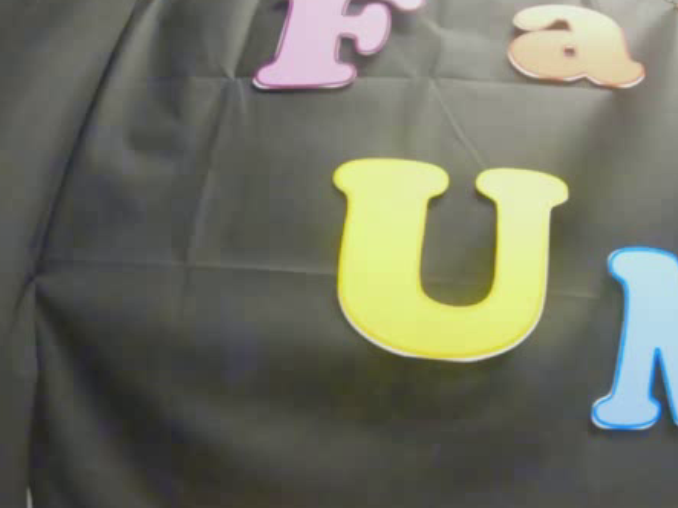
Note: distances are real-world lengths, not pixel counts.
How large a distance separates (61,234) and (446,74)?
0.723 m

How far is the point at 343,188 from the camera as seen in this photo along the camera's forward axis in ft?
2.496

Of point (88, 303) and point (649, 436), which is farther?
point (88, 303)

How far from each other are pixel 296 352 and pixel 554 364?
388mm

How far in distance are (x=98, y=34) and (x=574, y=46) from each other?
0.892 metres

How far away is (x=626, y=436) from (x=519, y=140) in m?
0.559

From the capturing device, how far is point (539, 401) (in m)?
0.642

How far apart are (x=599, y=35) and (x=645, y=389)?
2.415 feet

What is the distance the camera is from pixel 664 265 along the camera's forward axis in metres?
0.654

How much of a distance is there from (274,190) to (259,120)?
0.516 feet

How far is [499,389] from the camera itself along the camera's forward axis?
655mm

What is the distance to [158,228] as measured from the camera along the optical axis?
0.784m

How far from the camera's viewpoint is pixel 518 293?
2.226 ft

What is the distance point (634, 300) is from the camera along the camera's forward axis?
651 mm

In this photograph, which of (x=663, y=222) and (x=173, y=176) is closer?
(x=663, y=222)

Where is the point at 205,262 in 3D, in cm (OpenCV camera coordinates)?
(-21.3, 1.0, 76.8)

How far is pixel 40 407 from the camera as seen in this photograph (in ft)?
2.278

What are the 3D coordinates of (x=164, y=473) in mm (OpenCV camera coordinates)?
(-302, 402, 705)

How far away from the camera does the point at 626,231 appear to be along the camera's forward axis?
0.682m

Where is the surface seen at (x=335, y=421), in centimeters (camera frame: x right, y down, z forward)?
(-0.6, 27.9, 68.1)
